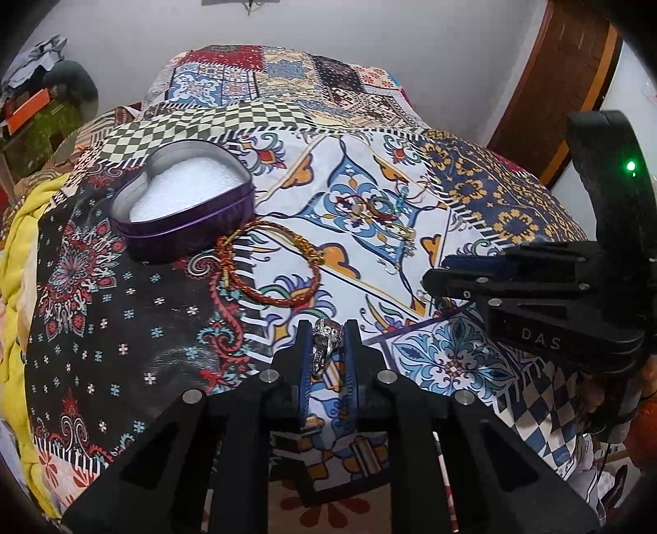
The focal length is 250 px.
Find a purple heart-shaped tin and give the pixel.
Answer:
(185, 206)

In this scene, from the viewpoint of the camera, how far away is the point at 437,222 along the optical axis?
21.6cm

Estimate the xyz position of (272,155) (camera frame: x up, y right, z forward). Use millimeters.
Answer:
(96, -51, 204)

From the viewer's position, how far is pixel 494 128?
1.64 metres

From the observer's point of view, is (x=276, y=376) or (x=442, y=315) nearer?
(x=276, y=376)

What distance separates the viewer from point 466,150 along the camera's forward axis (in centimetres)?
26.1

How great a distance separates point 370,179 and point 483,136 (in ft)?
7.73

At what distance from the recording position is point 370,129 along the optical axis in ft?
0.82

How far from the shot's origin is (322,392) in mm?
107

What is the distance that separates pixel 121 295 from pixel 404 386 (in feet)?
0.50

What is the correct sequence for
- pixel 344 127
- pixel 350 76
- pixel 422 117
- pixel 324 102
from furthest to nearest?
pixel 422 117, pixel 350 76, pixel 324 102, pixel 344 127

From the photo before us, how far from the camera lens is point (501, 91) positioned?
136.4cm

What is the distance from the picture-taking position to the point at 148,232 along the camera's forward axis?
11.6 cm

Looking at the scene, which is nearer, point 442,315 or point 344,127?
point 442,315

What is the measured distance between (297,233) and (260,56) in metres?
0.71

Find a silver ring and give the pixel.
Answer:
[327,335]

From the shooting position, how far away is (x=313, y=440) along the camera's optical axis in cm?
8.8

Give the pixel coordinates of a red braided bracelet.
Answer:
(271, 267)

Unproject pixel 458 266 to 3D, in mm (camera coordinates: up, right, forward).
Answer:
(-1, 91, 161)
